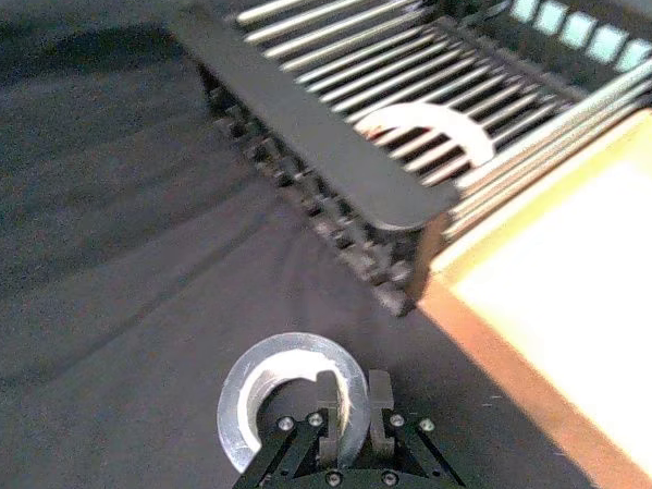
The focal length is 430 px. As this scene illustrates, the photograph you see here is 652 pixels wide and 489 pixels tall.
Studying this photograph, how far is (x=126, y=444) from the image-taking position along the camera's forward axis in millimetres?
199

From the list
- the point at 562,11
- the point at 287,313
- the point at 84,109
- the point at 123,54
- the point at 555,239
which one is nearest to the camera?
the point at 287,313

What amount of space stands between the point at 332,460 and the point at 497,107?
0.951 feet

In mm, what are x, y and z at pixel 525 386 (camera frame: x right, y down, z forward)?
(90, 64, 189)

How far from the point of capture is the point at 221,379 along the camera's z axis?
0.710 feet

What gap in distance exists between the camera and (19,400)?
0.703ft

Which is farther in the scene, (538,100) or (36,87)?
(36,87)

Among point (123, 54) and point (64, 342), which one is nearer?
point (64, 342)

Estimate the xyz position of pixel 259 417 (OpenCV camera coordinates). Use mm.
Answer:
(-32, 83, 205)

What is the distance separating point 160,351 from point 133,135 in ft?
0.62

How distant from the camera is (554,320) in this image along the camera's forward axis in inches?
8.89

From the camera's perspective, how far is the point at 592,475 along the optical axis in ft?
0.59

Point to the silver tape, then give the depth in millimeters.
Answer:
(260, 366), 185 millimeters

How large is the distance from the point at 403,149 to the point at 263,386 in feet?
0.61

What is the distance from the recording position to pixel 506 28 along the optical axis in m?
0.35

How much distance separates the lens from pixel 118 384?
0.711 feet

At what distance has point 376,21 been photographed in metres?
0.38

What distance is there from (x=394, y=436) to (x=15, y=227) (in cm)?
27.5
